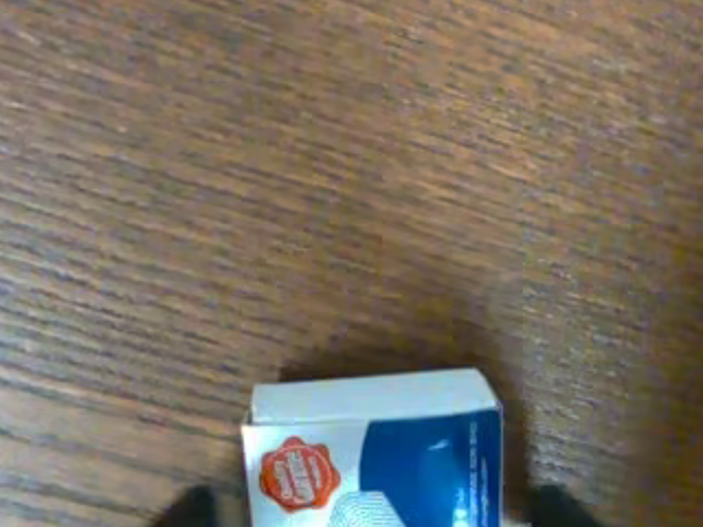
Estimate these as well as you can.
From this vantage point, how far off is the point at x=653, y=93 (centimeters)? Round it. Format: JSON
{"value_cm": 10}

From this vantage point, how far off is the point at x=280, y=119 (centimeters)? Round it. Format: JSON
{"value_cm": 9}

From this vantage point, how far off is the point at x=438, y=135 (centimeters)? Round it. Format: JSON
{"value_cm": 10}

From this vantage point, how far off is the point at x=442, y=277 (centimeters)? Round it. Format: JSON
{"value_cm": 10}

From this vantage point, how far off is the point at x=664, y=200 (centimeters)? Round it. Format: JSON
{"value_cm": 10}

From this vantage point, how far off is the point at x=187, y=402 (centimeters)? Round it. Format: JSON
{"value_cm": 10}

